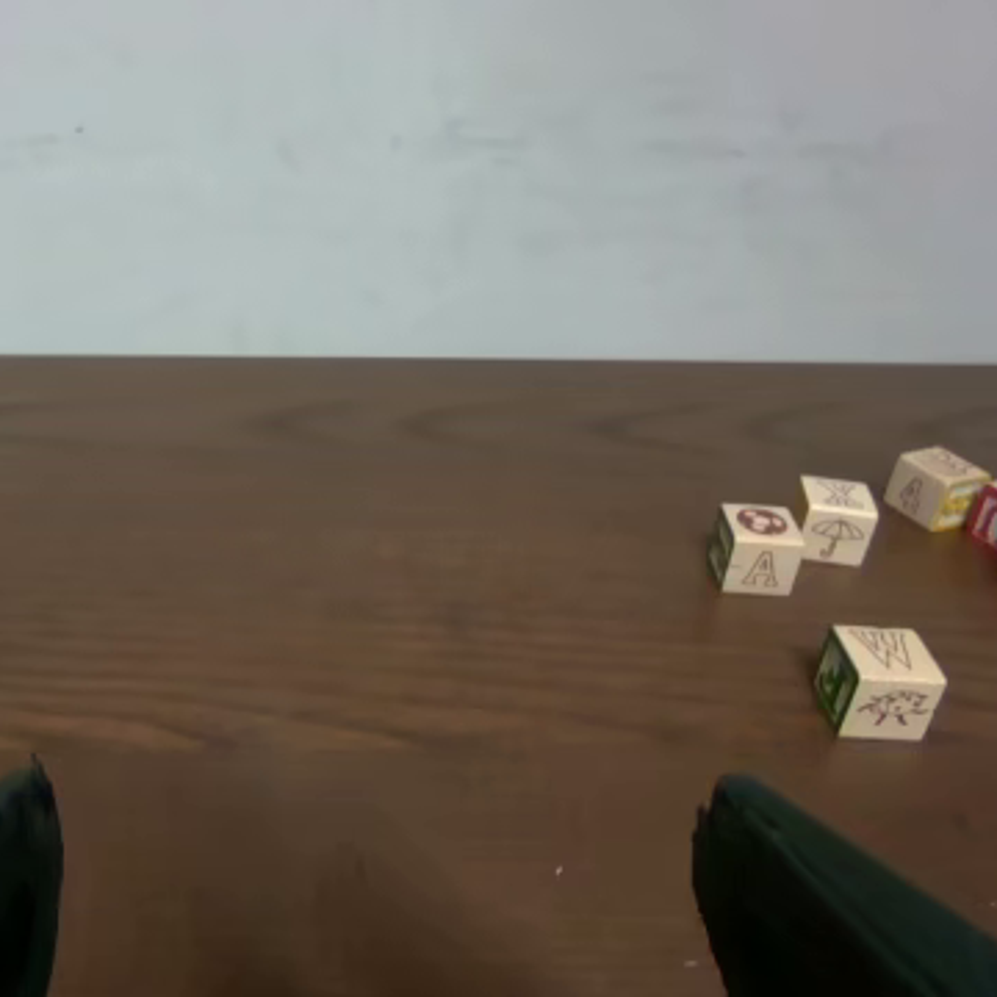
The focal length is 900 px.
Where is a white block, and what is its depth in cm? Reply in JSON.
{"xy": [837, 499], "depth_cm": 41.7}
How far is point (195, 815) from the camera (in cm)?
29.4
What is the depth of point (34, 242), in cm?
57.3
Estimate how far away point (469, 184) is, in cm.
55.9
